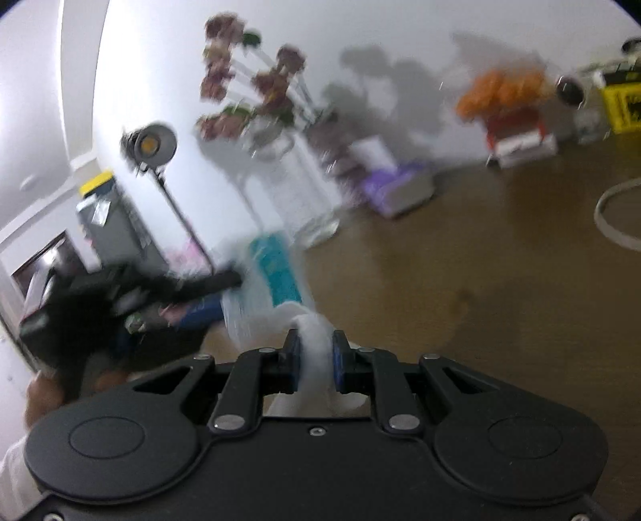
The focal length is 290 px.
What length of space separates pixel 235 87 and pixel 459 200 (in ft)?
2.56

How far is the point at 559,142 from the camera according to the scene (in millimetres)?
388

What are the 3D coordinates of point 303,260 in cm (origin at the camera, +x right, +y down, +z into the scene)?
(-2.5, -0.7, 58.2)

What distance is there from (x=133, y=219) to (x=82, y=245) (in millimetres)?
1069

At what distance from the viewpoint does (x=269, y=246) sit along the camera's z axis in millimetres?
189

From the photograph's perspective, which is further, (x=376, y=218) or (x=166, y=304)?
(x=376, y=218)

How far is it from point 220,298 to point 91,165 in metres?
3.62

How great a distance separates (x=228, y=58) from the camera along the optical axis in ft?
1.81

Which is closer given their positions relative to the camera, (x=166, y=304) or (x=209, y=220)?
(x=166, y=304)

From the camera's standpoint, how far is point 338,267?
45.8cm

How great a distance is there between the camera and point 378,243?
1.489ft

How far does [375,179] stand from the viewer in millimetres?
535

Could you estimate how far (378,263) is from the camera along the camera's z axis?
0.39 m

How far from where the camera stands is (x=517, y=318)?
179 mm

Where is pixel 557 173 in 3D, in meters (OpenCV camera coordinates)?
(0.345, -0.130, 0.310)

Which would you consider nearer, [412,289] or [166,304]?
[166,304]

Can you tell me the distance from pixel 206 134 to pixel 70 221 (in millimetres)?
3285

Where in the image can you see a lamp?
[154,144]
